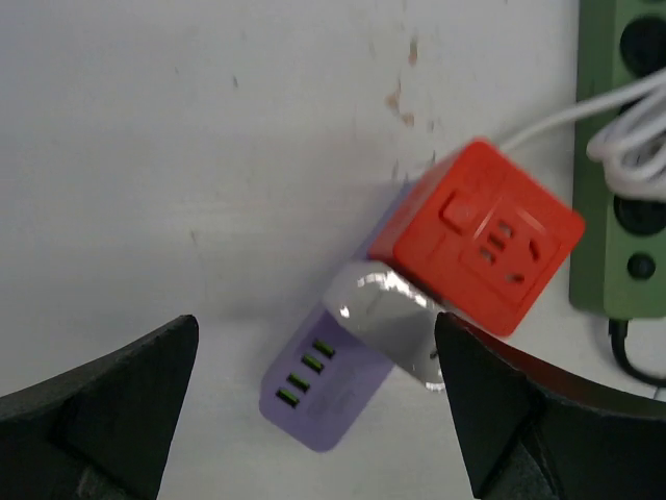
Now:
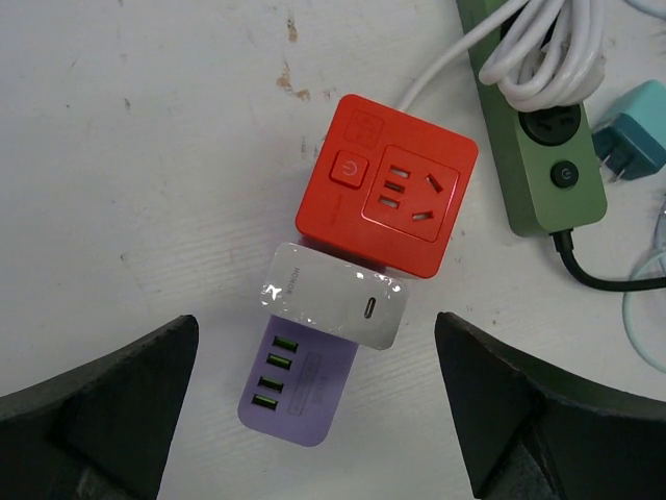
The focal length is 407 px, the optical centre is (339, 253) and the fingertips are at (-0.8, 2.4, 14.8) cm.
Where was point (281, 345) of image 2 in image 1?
[319, 348]
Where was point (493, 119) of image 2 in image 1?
[583, 189]
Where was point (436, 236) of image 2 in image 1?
[520, 301]
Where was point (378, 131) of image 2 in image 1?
[497, 184]
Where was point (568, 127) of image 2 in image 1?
[657, 222]
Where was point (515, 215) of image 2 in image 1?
[579, 289]
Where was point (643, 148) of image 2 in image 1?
out of view
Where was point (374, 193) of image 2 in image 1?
[476, 242]
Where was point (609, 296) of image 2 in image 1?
[643, 387]
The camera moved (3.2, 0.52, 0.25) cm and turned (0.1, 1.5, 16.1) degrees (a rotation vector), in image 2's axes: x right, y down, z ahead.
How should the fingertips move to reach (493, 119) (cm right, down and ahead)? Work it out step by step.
Match in image 1: (583, 189)
Lens distortion: small
Without the rotation = (583, 189) rotated by (-0.1, -1.5, -16.1) degrees = (542, 128)
Parallax in x = 542 − 493 = 49 px
Pixels from centre = 542 − 339 = 203 px
Depth = (focal length × move right − pixels from centre × move ahead) ÷ parallax = (407 × 3.2 − 203 × 0.25) ÷ 49 = (1302.4 − 50.75) ÷ 49 = 1251.65 ÷ 49 = 25.5 cm
Right of the camera = (x − centre x) × depth ÷ focal length = (493 − 339) × 25.5 ÷ 407 = 9.6 cm
Down from the camera = (y − centre y) × depth ÷ focal length = (119 − 253) × 25.5 ÷ 407 = -8.4 cm
Offset = (right, down, depth) − fingertips = (9.6, -8.4, 25.5) − (-0.8, 2.4, 14.8) = (10.4, -10.8, 10.7) cm
Would closing now pinch that exact spot? no
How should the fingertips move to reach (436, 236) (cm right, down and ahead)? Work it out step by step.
Match in image 1: (520, 301)
Lens distortion: small
Without the rotation = (520, 301) rotated by (-0.1, -1.5, -16.1) degrees = (514, 251)
Parallax in x = 514 − 436 = 78 px
Pixels from centre = 514 − 339 = 175 px
Depth = (focal length × move right − pixels from centre × move ahead) ÷ parallax = (407 × 3.2 − 175 × 0.25) ÷ 78 = (1302.4 − 43.75) ÷ 78 = 1258.65 ÷ 78 = 16.1 cm
Right of the camera = (x − centre x) × depth ÷ focal length = (436 − 339) × 16.1 ÷ 407 = 3.8 cm
Down from the camera = (y − centre y) × depth ÷ focal length = (236 − 253) × 16.1 ÷ 407 = -0.7 cm
Offset = (right, down, depth) − fingertips = (3.8, -0.7, 16.1) − (-0.8, 2.4, 14.8) = (4.6, -3.1, 1.3) cm
Would closing now pinch that exact spot? no
